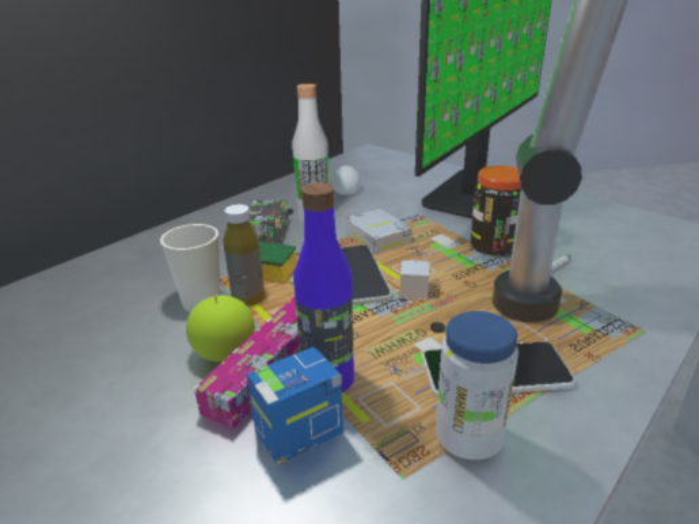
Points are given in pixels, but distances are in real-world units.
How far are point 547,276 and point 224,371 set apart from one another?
41.4cm

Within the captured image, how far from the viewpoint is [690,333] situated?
2.273ft

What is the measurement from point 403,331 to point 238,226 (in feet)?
0.826

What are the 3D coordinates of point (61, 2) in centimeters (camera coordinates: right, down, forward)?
(-44.1, -39.8, 85.7)

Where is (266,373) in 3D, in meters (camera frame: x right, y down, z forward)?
(-0.079, 0.107, 0.527)

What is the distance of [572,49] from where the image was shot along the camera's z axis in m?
0.574

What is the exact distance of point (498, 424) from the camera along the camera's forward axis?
506 millimetres

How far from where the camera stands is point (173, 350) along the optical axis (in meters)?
0.685

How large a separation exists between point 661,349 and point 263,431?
478 mm

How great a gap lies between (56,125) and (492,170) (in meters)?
0.700

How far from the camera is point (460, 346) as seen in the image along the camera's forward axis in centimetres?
47.0

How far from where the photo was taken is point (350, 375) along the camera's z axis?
2.015 ft

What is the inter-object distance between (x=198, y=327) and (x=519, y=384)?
0.360 meters

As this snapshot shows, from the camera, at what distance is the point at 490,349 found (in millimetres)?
463

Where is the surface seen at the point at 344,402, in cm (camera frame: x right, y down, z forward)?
(-0.6, 15.2, 59.9)

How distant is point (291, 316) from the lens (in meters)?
0.675

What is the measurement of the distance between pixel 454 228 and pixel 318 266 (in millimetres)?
479

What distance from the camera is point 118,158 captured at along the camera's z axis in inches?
39.50
